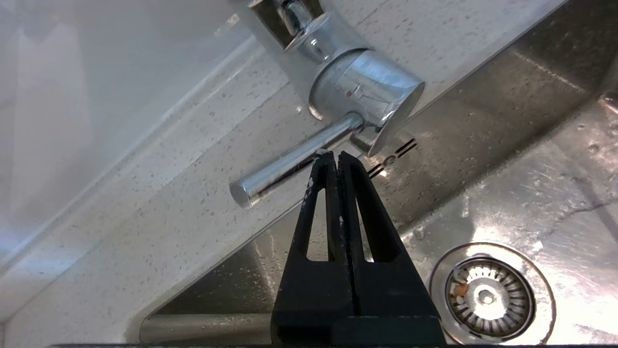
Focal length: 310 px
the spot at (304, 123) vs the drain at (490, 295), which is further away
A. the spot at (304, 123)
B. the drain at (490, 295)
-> B
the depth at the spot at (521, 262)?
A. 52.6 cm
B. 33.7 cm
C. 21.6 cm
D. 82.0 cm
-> B
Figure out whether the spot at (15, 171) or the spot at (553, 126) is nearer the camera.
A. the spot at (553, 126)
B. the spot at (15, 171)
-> B
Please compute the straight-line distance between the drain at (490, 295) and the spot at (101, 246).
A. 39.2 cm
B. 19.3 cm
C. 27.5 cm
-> A
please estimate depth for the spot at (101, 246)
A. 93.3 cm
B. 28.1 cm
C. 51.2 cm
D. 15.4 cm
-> B
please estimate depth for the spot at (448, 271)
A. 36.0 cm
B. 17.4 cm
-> A
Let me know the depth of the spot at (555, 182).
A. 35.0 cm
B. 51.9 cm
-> A
